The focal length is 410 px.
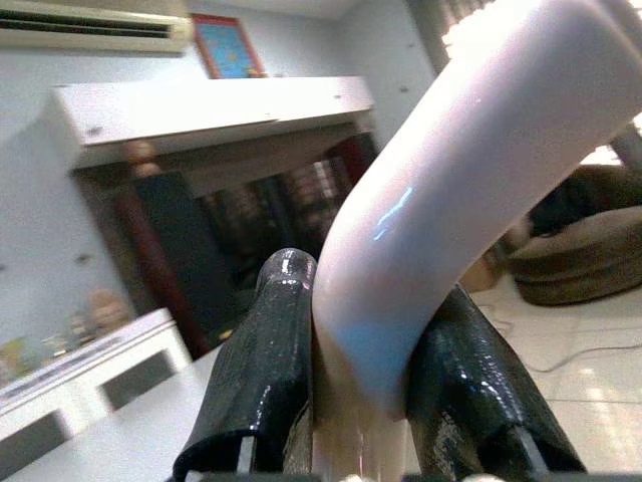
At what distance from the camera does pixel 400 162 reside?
0.202ft

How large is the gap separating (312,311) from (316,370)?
0.41 inches

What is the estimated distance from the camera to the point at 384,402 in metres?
0.071

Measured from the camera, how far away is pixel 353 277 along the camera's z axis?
64 millimetres

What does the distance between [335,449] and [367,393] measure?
0.66 inches

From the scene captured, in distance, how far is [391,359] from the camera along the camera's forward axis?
66 mm

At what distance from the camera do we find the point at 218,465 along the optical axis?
0.068 m

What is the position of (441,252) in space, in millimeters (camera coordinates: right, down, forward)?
(18, 2, 61)

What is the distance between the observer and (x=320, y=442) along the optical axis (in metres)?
0.078

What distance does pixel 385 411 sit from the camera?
7.3 centimetres

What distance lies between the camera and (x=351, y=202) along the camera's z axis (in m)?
0.068

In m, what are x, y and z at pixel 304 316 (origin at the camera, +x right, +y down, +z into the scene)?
(-0.003, 0.014, 0.073)

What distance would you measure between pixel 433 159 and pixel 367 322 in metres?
0.027
